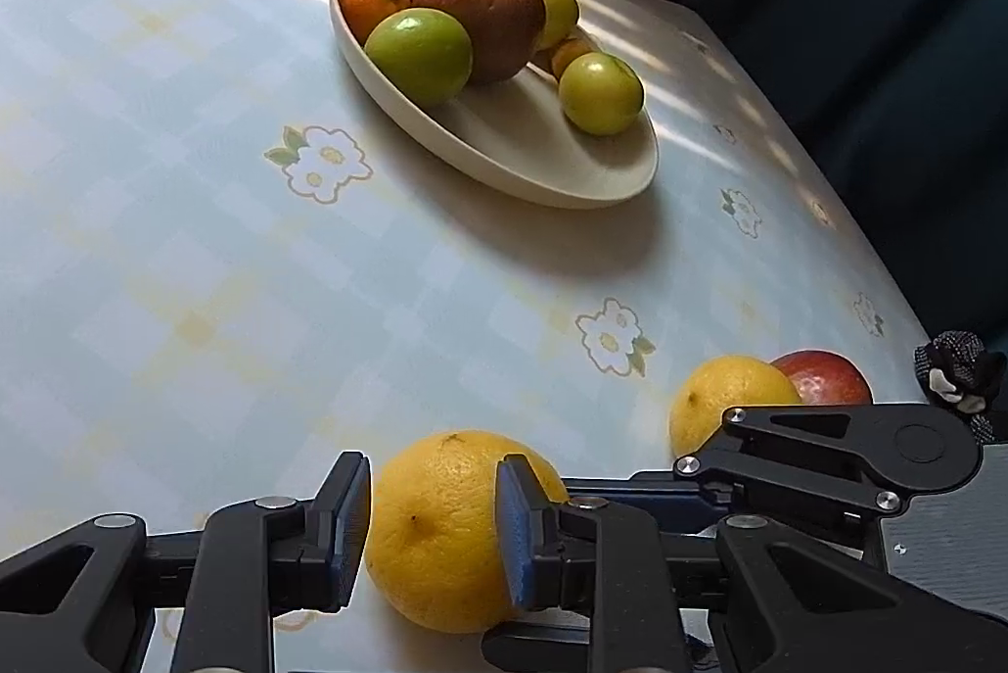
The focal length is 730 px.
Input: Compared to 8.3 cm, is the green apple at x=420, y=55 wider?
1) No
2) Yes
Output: 1
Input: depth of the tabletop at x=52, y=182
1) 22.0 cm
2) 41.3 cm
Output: 1
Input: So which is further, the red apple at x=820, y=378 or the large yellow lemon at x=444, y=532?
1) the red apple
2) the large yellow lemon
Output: 1
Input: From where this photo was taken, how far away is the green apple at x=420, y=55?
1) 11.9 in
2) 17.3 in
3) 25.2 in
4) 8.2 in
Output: 1
